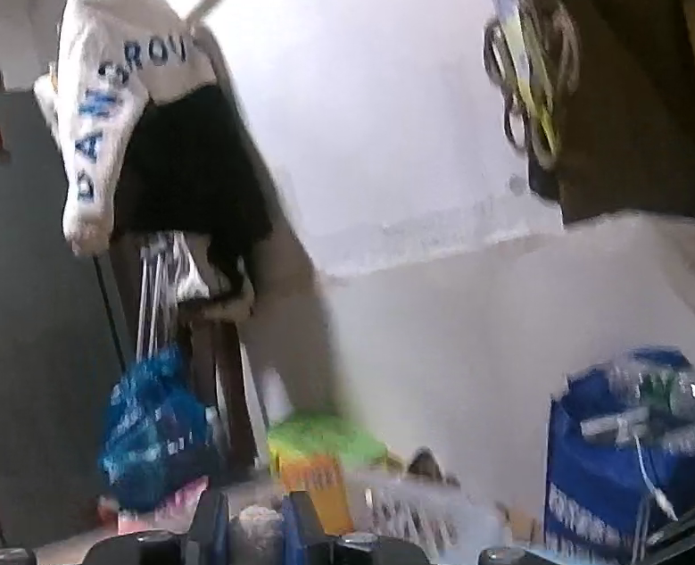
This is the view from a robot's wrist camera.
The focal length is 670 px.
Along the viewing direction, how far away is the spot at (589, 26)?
approximately 548 millimetres

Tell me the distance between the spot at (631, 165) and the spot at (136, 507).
approximately 1343 millimetres

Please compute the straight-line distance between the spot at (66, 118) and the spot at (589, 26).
approximately 1033 millimetres

